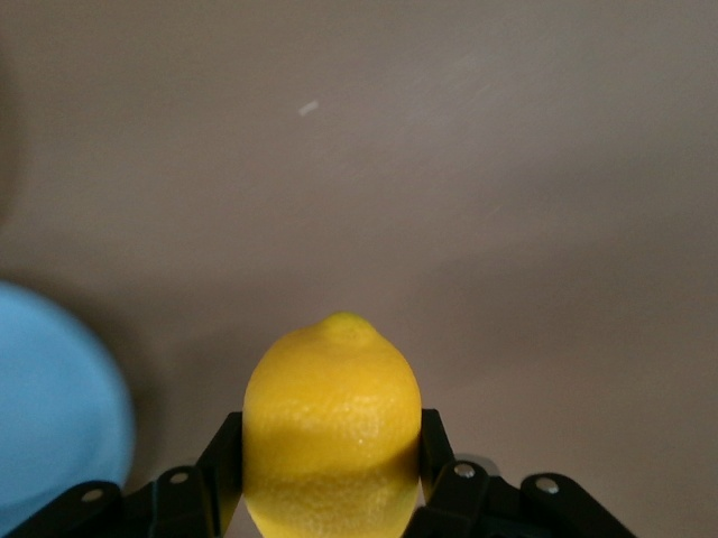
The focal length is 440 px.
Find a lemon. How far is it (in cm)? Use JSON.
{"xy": [332, 409], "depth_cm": 12.2}
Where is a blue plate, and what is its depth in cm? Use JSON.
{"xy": [65, 406], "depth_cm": 27.3}
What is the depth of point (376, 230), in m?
0.296
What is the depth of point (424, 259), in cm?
30.3
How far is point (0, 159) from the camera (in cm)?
26.0
